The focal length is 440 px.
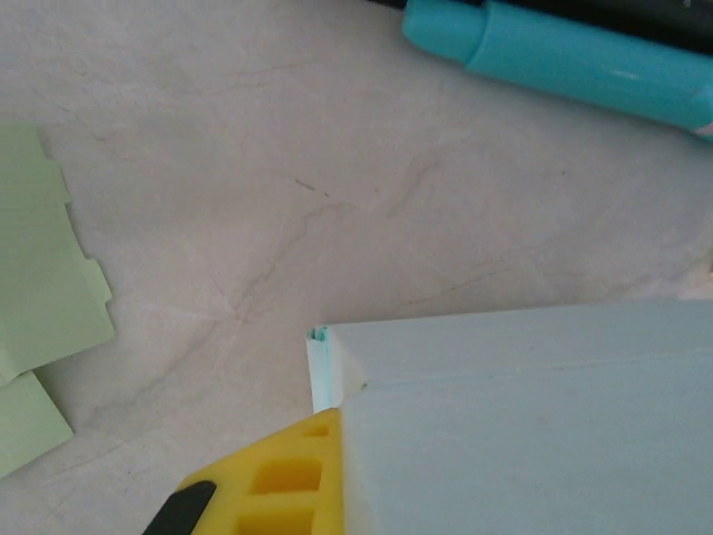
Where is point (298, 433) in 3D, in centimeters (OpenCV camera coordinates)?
(-0.9, 2.9, 7.8)

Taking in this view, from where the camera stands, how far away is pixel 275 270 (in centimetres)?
20.2

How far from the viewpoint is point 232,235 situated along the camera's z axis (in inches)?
7.85

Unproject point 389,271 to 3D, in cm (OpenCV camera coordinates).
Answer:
(1.9, 0.1, 21.3)

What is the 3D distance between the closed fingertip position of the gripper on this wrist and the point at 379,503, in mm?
36

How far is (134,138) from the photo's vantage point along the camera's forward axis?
7.62 inches

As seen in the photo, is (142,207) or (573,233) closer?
(142,207)

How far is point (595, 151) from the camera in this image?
0.240m

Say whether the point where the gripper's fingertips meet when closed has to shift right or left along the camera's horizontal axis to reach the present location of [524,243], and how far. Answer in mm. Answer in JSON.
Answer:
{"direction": "right", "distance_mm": 90}

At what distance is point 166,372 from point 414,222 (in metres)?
0.134

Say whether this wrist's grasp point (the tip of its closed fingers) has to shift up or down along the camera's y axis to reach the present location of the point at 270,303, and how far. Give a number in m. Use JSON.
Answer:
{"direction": "up", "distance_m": 0.019}

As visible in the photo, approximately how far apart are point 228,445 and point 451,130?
186 millimetres

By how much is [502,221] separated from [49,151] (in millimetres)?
214

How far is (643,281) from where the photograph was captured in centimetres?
24.2

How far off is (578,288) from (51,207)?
25.4 centimetres

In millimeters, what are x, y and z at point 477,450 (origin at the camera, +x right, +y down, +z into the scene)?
(18, 26, 63)

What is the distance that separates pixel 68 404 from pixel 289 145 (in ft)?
0.486

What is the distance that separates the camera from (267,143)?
8.08 inches

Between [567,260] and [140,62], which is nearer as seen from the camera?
[140,62]

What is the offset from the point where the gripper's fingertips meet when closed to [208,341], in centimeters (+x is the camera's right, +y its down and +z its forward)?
(-6.4, -0.3, 10.2)

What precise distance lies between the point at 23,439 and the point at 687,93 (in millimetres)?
337

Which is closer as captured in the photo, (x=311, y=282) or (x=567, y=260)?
(x=311, y=282)

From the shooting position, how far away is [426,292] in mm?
216

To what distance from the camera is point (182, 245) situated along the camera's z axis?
0.640ft

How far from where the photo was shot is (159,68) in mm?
198
